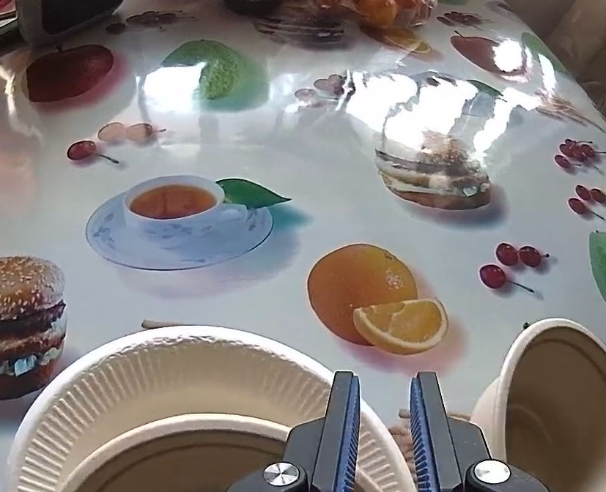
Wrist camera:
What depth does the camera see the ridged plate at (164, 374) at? 17.7 cm
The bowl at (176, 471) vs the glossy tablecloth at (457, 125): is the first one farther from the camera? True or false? false
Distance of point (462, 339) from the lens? 24.3 cm
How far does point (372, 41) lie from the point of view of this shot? 42.2 cm
